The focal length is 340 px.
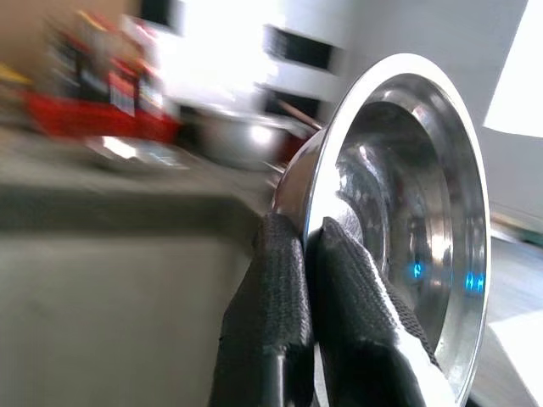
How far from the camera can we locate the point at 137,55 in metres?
0.896

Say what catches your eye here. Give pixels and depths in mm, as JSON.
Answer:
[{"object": "bowl", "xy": [399, 204], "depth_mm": 189}]

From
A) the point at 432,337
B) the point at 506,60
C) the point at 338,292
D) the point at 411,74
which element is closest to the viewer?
the point at 338,292

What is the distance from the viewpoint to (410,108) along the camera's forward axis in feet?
0.512

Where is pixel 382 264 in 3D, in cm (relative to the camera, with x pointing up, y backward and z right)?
(-3.5, -18.7, 6.0)

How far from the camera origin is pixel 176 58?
1.015 meters

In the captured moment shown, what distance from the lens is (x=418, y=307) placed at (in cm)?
18.6

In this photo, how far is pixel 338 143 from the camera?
9.3 cm

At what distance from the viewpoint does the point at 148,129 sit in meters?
0.831

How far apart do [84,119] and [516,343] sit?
0.856 m

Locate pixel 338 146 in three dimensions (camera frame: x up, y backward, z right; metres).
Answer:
(0.015, -0.093, 0.018)

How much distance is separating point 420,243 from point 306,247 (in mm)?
133

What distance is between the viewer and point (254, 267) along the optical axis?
2.82 inches

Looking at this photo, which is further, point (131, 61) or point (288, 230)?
point (131, 61)

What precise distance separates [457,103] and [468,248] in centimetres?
8.1

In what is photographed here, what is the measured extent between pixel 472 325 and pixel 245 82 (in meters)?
1.053

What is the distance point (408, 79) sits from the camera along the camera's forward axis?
0.427ft
